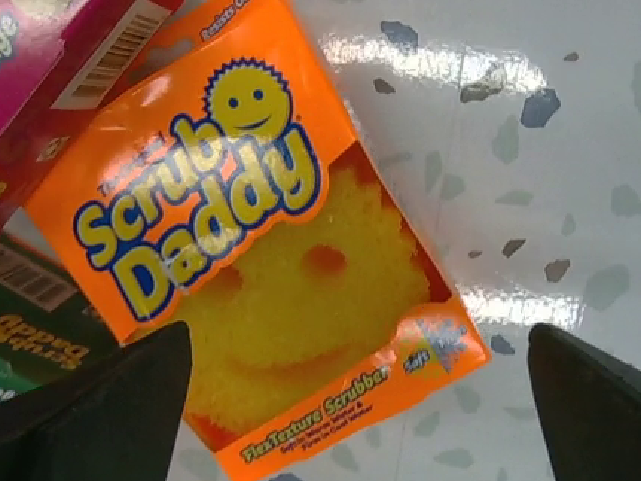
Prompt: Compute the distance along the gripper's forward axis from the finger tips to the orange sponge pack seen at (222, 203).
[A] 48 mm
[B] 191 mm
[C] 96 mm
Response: [A]

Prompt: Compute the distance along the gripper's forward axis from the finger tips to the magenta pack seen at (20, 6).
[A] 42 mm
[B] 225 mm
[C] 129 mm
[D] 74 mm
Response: [A]

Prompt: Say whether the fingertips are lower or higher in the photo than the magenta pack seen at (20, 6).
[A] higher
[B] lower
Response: [B]

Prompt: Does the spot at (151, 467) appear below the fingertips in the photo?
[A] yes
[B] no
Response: [A]

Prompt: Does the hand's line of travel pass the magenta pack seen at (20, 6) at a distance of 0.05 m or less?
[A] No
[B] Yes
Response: [A]

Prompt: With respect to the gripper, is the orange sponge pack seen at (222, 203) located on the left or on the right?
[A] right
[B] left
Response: [B]

